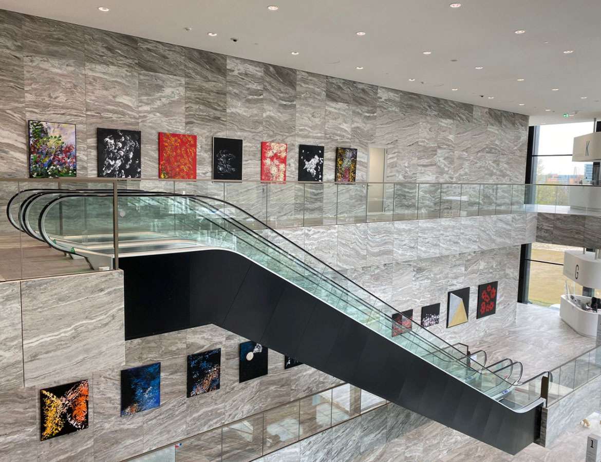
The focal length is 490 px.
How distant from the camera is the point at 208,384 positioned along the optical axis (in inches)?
499

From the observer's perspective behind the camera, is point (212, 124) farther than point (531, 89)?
No

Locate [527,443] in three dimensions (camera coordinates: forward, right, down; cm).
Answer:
(1513, 703, 658)

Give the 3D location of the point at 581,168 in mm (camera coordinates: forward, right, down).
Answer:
(25938, 14917, -3344)

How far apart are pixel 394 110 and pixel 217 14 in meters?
9.18

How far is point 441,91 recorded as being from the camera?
57.1 ft

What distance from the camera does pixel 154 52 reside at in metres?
11.4

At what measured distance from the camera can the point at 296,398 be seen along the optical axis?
586 inches

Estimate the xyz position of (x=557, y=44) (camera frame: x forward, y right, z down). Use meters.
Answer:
(10.93, 5.75, -4.17)

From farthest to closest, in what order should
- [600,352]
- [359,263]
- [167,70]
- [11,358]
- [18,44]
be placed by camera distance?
[600,352], [359,263], [167,70], [18,44], [11,358]

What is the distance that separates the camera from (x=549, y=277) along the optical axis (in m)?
32.4

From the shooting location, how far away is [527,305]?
2678 centimetres

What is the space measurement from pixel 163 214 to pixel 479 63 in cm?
995

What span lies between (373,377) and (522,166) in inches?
692

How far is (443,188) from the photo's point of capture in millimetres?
16656

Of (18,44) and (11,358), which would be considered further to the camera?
(18,44)

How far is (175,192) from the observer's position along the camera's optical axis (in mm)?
7590

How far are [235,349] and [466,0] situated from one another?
9.83 m

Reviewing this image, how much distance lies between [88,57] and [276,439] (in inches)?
399

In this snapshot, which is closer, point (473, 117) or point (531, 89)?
point (531, 89)

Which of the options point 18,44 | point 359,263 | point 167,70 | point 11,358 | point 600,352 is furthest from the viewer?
point 600,352

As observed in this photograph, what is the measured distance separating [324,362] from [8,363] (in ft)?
17.2

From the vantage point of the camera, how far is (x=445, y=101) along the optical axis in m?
19.2
